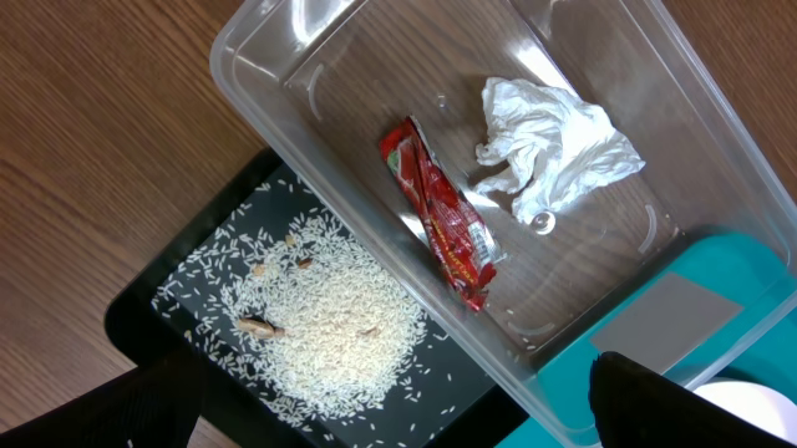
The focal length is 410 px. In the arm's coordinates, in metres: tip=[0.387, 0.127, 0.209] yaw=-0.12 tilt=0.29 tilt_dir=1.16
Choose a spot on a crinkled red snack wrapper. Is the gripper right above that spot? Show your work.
Crinkled red snack wrapper: pixel (463, 247)
Spot straight below the gripper: (380, 245)
Gap right in the image ≈ 0.061 m
Gap up in the image ≈ -0.017 m
Image right, in the arm's axes = (cos(yaw), sin(yaw)) = (cos(-0.12), sin(-0.12)) = (0.993, -0.120)
Image up, in the arm's axes = (-sin(yaw), cos(yaw)) = (0.120, 0.993)
Move = gap right × image right + gap up × image up = 0.061 × (0.993, -0.120) + (-0.017) × (0.120, 0.993) = (0.059, -0.024) m
Target = tip + move = (0.387, 0.127) + (0.059, -0.024) = (0.446, 0.103) m
Distance to move = √(0.059² + (-0.024)²) = 0.064 m
Lined up (within 0.02 m)? 0.064 ≥ 0.02, so no
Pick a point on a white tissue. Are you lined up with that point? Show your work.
White tissue: pixel (561, 143)
Spot straight below the gripper: (380, 245)
Gap right in the image ≈ 0.111 m
Gap up in the image ≈ 0.056 m
Image right, in the arm's axes = (cos(yaw), sin(yaw)) = (cos(-0.12), sin(-0.12)) = (0.993, -0.120)
Image up, in the arm's axes = (-sin(yaw), cos(yaw)) = (0.120, 0.993)
Move = gap right × image right + gap up × image up = 0.111 × (0.993, -0.120) + 0.056 × (0.120, 0.993) = (0.117, 0.042) m
Target = tip + move = (0.387, 0.127) + (0.117, 0.042) = (0.504, 0.169) m
Distance to move = √(0.117² + 0.042²) = 0.124 m
Lined up (within 0.02 m)? 0.124 ≥ 0.02, so no
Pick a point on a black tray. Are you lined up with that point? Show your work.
Black tray: pixel (145, 335)
Spot straight below the gripper: (380, 245)
Gap right in the image ≈ -0.171 m
Gap up in the image ≈ -0.083 m
Image right, in the arm's axes = (cos(yaw), sin(yaw)) = (cos(-0.12), sin(-0.12)) = (0.993, -0.120)
Image up, in the arm's axes = (-sin(yaw), cos(yaw)) = (0.120, 0.993)
Move = gap right × image right + gap up × image up = -0.171 × (0.993, -0.120) + (-0.083) × (0.120, 0.993) = (-0.180, -0.062) m
Target = tip + move = (0.387, 0.127) + (-0.180, -0.062) = (0.207, 0.065) m
Distance to move = √((-0.180)² + (-0.062)²) = 0.190 m
Lined up (within 0.02 m)? 0.190 ≥ 0.02, so no
